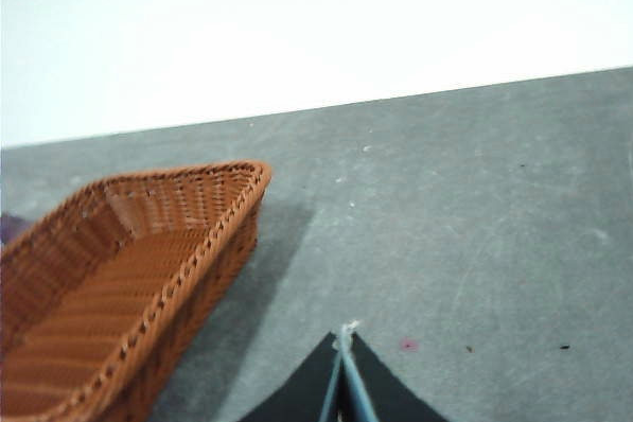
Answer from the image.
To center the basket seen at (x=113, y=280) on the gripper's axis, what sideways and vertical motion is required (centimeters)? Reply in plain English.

The gripper should go 19.8 cm left and 10.0 cm down.

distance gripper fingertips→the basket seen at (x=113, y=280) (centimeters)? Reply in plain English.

34.0 cm, roughly.

